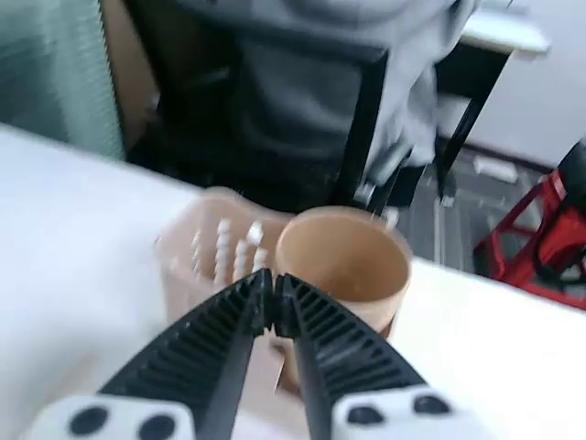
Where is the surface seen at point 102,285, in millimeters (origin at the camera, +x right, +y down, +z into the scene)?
(-192, 74, 431)

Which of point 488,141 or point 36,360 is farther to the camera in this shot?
point 488,141

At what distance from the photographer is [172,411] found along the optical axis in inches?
2.92

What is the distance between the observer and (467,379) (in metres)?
0.384

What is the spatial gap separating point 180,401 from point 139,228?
44.8 centimetres

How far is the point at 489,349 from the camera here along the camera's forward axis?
0.410m

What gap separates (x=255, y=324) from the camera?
0.117m

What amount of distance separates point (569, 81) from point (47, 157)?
2088 mm

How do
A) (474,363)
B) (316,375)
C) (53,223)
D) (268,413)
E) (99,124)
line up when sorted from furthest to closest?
(99,124) > (53,223) > (474,363) > (268,413) > (316,375)

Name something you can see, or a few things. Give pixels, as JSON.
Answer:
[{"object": "basket", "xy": [197, 266]}, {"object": "cup", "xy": [343, 266]}]

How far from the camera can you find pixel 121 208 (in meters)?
0.518

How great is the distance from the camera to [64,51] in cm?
87.1

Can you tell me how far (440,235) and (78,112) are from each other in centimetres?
134.1

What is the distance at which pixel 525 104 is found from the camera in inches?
77.03

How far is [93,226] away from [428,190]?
1633 mm

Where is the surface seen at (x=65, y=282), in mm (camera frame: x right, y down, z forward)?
(-227, 70, 427)

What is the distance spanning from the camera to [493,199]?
74.59 inches
